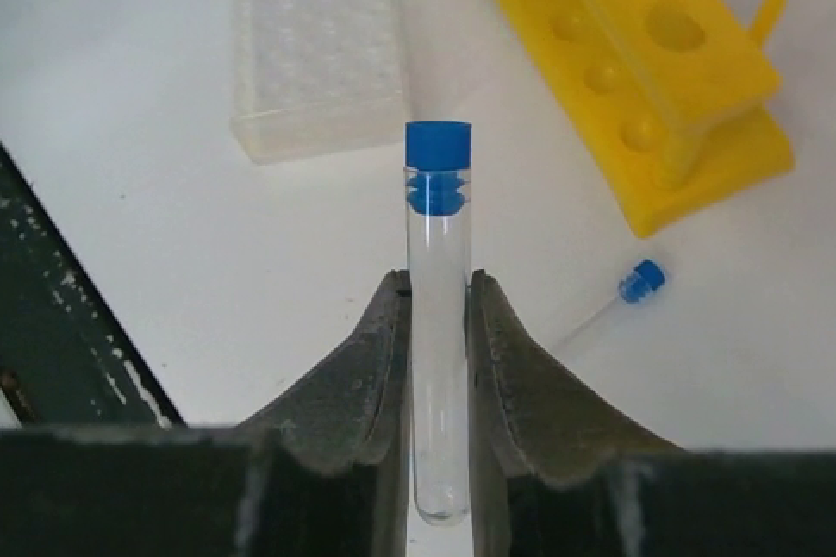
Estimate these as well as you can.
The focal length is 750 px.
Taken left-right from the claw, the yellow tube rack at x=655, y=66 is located seven centimetres to the right.
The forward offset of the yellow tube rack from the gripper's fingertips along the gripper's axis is eleven centimetres.
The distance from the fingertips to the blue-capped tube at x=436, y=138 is three centimetres.
